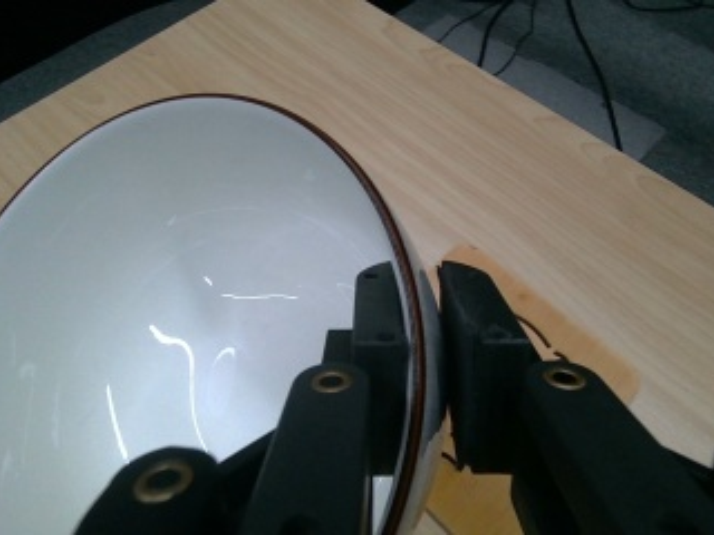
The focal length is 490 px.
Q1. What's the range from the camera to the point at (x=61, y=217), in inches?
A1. 6.5 inches.

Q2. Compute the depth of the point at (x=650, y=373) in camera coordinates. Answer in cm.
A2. 28.2 centimeters.

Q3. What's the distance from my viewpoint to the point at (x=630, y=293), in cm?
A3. 30.6 centimeters.

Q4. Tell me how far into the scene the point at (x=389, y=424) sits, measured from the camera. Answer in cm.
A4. 7.6 centimeters.

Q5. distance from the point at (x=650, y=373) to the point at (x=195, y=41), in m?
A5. 0.449 meters.

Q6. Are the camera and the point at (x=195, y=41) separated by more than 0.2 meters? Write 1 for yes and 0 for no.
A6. 1

